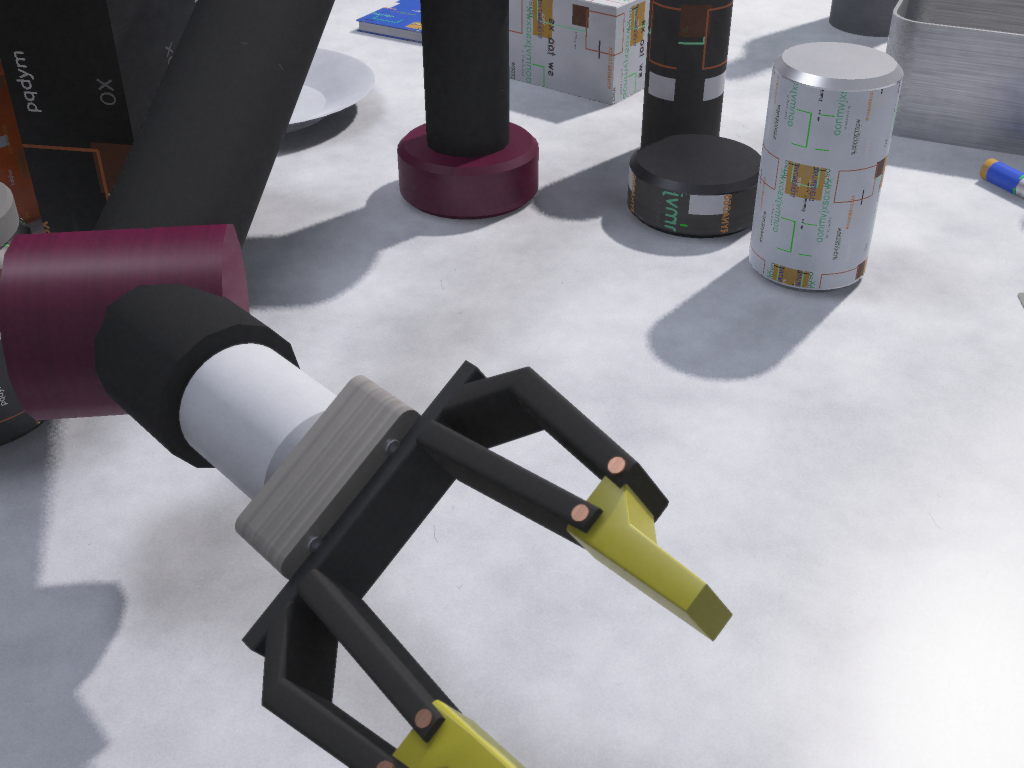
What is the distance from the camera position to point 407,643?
16.98 inches

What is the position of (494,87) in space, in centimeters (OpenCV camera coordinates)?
(-1.1, -17.8, 69.6)

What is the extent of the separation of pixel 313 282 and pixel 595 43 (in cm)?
33.5

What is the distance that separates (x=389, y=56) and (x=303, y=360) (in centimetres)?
46.6

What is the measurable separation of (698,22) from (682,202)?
128 mm

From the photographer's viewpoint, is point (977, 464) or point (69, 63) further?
point (69, 63)

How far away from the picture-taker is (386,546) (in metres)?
0.33

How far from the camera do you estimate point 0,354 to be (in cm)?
50.6

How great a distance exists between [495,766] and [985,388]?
15.44 inches

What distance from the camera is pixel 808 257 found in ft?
2.07

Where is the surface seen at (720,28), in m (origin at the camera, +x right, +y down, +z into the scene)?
(0.132, -0.226, 0.735)

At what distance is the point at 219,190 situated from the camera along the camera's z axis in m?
0.44

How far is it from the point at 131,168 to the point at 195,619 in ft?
0.56

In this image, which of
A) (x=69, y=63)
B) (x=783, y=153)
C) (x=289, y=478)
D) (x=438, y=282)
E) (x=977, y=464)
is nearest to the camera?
(x=289, y=478)

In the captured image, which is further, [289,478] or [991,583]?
[991,583]

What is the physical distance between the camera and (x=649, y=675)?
1.372ft

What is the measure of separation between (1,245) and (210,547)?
6.25 inches

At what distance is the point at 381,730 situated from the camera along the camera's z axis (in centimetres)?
39.8

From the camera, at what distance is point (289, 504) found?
32.4cm

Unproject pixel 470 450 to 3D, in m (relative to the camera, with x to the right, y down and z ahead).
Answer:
(-0.011, 0.018, 0.312)

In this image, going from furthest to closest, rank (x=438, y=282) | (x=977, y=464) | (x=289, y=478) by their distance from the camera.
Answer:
(x=438, y=282) > (x=977, y=464) > (x=289, y=478)

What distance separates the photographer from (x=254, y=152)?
0.45 metres

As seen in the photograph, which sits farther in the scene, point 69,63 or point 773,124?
point 773,124
